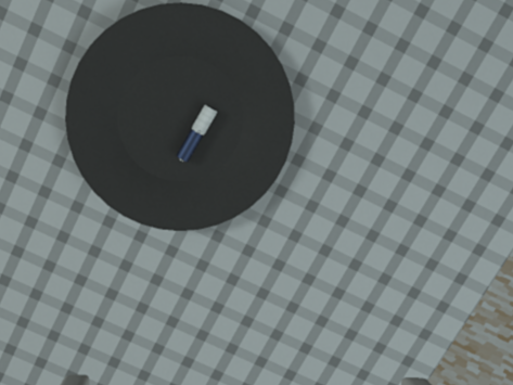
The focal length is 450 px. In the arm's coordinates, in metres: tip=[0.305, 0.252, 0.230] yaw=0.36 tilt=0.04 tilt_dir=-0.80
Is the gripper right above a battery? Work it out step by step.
Battery: at (196, 133)
Spot straight below the gripper: (206, 155)
Error right in the picture ≈ -0.008 m
Error up in the picture ≈ 0.019 m
Picture right, in the arm's axes = (cos(yaw), sin(yaw)) = (cos(0.36), sin(0.36)) = (0.936, 0.352)
Picture up, in the arm's axes = (-sin(yaw), cos(yaw)) = (-0.352, 0.936)
Move = error right · picture right + error up · picture up = -0.008 · (0.936, 0.352) + 0.019 · (-0.352, 0.936) = (-0.014, 0.015) m
Goal = tip + move = (0.305, 0.252) + (-0.014, 0.015) = (0.291, 0.267) m
Length of the move = √((-0.014)² + 0.015²) = 0.021 m
Lined up (within 0.02 m)? 0.021 ≥ 0.02, so no
